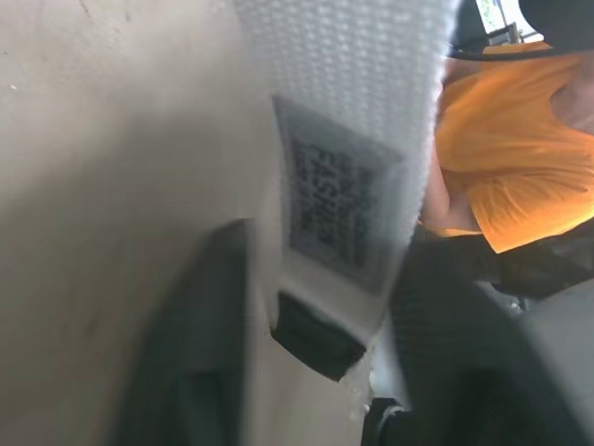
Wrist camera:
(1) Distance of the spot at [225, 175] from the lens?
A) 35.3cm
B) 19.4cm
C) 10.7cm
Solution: C
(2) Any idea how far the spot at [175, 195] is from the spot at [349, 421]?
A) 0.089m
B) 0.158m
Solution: A
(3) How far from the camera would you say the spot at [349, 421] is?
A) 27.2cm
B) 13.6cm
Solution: B
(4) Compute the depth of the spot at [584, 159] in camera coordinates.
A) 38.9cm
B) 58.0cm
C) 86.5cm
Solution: C
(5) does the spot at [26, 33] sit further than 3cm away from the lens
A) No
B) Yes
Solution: B
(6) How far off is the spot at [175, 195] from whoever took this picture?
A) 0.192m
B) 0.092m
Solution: B
